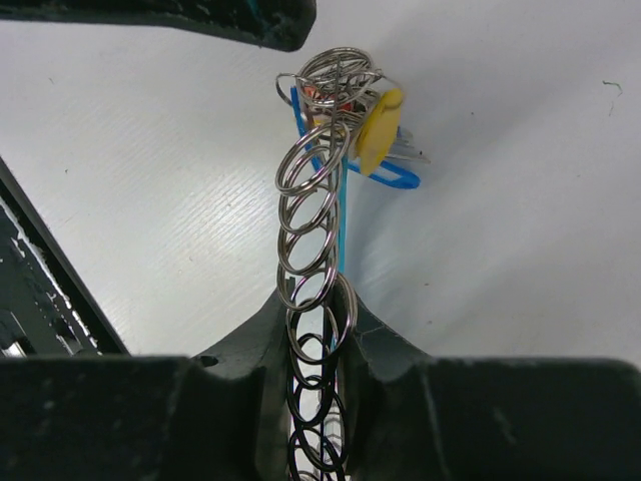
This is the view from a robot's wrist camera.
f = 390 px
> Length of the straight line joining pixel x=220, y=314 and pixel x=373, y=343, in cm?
16.2 cm
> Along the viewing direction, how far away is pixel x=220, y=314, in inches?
9.1 in
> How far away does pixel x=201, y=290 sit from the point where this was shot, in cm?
23.1 cm
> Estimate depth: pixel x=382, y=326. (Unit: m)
0.097 m
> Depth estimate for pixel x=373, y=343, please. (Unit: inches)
3.4 in
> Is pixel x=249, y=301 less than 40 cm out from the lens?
yes
